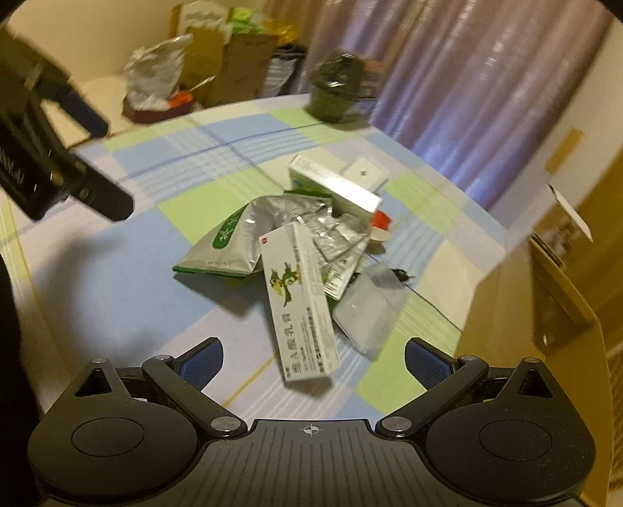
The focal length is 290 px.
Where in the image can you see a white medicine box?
(299, 304)

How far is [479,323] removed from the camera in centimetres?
31.3

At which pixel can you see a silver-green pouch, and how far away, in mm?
(234,241), 252 mm

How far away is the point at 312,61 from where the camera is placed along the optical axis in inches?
54.65

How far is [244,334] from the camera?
249mm

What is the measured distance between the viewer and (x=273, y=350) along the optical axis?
0.25 m

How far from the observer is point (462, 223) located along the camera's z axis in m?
0.55

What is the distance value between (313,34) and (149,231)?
5.542 ft

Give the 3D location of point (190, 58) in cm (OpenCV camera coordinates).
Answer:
(-51.5, -91.1, 93.2)

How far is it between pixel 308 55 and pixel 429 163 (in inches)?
37.14

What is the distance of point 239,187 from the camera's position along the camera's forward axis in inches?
14.70

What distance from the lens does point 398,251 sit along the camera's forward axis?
0.41m

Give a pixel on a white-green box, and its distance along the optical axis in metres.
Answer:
(334,187), 0.333 metres

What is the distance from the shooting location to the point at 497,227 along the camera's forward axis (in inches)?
24.52

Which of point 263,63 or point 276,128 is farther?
point 263,63

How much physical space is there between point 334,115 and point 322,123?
0.111 ft

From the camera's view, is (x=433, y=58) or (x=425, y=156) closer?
(x=433, y=58)

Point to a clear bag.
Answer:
(370, 312)

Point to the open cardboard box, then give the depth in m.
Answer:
(545, 312), 0.355 m

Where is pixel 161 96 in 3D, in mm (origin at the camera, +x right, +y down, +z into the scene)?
(-590, -685, 894)

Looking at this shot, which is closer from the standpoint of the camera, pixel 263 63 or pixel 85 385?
pixel 85 385

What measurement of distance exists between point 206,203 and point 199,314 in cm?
15.2
